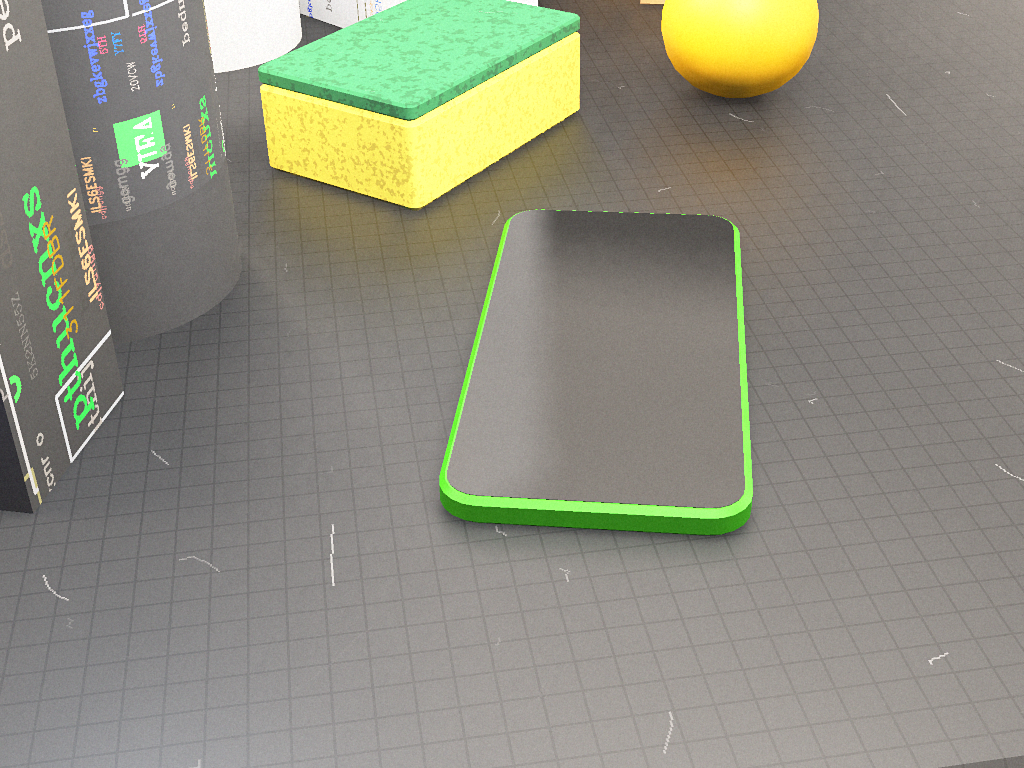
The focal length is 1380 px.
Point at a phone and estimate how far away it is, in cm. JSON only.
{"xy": [607, 379], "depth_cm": 37.9}
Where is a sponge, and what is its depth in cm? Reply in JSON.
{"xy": [420, 96], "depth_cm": 46.9}
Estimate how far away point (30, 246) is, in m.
0.33
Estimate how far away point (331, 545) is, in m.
0.34
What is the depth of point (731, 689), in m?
0.29
